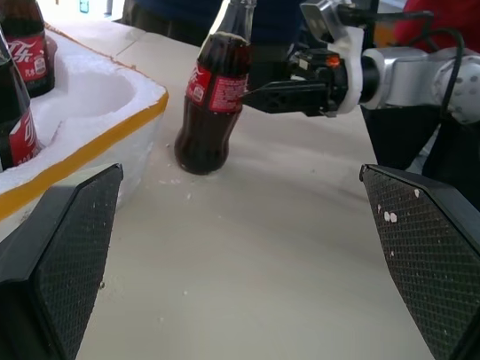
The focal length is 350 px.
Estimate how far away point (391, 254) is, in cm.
8.7
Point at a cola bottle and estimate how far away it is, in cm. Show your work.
Pixel: (219, 78)
Opposite edges: (193, 71), (245, 82)
Size in pixels = √((245 − 193)² + (82 − 71)²) = 53 px
True size ≈ 4.8 cm
Depth = focal length × true size ÷ size in pixels = 350 × 4.8 ÷ 53 = 31.7 cm
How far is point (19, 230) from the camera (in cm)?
6.4
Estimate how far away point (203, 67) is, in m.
0.307
